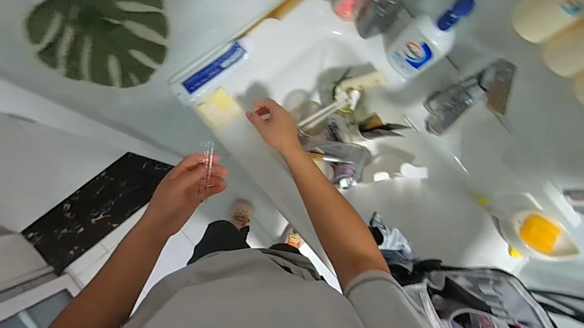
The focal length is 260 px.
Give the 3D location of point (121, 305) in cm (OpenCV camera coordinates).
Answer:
(-21.5, 17.8, 33.1)

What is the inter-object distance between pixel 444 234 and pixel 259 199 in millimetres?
843

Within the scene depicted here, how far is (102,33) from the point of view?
1.044 ft

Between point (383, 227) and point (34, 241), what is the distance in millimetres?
1468

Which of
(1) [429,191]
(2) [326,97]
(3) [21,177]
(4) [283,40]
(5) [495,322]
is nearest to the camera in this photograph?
(5) [495,322]

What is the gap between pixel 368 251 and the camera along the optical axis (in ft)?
1.15

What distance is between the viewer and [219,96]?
1.760 feet

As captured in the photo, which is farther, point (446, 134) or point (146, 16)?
point (446, 134)

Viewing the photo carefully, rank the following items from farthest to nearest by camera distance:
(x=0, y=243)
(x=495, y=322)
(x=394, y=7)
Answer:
(x=0, y=243), (x=394, y=7), (x=495, y=322)

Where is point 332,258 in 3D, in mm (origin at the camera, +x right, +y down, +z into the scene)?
(57, 133, 369)

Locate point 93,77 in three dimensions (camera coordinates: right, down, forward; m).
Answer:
(-0.269, -0.118, 0.357)

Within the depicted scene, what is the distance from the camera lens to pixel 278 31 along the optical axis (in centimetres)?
57.2

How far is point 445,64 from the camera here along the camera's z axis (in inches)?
22.93

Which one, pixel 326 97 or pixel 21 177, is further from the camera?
pixel 21 177

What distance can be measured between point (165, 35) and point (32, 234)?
1.34 meters

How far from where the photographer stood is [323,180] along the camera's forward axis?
39.5 centimetres

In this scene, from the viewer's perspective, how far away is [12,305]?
39.52 inches

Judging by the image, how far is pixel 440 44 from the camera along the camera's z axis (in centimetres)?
50.5

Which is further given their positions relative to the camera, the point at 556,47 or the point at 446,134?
the point at 446,134

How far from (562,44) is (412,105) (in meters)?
0.28

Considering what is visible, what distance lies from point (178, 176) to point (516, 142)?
0.64m

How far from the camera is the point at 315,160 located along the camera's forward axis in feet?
2.07

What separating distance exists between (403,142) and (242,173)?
778 mm
